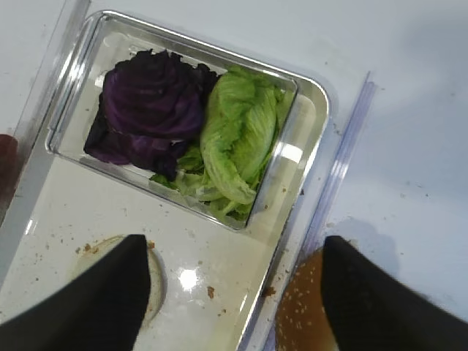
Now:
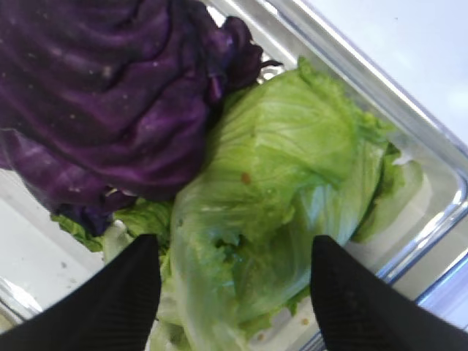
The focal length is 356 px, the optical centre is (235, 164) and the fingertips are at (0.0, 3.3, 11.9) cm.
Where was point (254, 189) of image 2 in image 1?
[225, 117]
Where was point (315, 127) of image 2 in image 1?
[239, 85]
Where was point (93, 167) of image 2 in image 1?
[163, 132]
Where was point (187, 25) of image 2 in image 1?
[183, 70]
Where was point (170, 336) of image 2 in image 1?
[218, 207]
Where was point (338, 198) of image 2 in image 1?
[263, 113]
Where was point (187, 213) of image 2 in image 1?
[205, 142]
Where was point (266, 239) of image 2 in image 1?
[239, 137]
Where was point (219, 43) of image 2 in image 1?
[197, 73]
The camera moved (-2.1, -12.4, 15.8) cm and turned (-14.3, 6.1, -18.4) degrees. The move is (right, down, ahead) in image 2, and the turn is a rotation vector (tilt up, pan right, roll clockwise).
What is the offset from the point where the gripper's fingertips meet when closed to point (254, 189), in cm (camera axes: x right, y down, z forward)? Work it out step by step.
In image 1: (225, 117)
Lens distortion: small
With the camera's turn undone = (225, 117) rotated by (14.3, -6.1, 18.4) degrees = (217, 15)
Shift in y = 15 − 189 = -174 px
Pixels from centre = 15 − 164 = -149 px
Depth = (focal length × move down − pixels from centre × move ahead) / shift = (356 × (-12.4) − (-149) × 15.8) / (-174) = (-4414.4 − (-2354.2)) / (-174) = -2060.2 / (-174) = 11.8 cm
Right of the camera = (x − centre x) × depth / focal length = (254 − 235) × 11.8 / 356 = 0.6 cm
Down from the camera = (y − centre y) × depth / focal length = (189 − 164) × 11.8 / 356 = 0.8 cm
From the fingertips = (right, down, depth) − fingertips = (0.6, 0.8, 11.8) − (0.0, 3.3, 11.9) = (0.6, -2.5, -0.1) cm
Would closing now pinch that exact spot? no
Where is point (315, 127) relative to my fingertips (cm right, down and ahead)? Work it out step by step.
In image 1: (239, 85)
Lens distortion: small
With the camera's turn undone = (239, 85) rotated by (14.3, -6.1, 18.4) degrees = (242, -15)
Shift in y = -15 − 127 = -142 px
Pixels from centre = -15 − 164 = -179 px
Depth = (focal length × move down − pixels from centre × move ahead) / shift = (356 × (-12.4) − (-179) × 15.8) / (-142) = (-4414.4 − (-2828.2)) / (-142) = -1586.2 / (-142) = 11.2 cm
Right of the camera = (x − centre x) × depth / focal length = (315 − 235) × 11.2 / 356 = 2.5 cm
Down from the camera = (y − centre y) × depth / focal length = (127 − 164) × 11.2 / 356 = -1.2 cm
From the fingertips = (right, down, depth) − fingertips = (2.5, -1.2, 11.2) − (0.0, 3.3, 11.9) = (2.5, -4.5, -0.7) cm
Would closing now pinch that exact spot? no
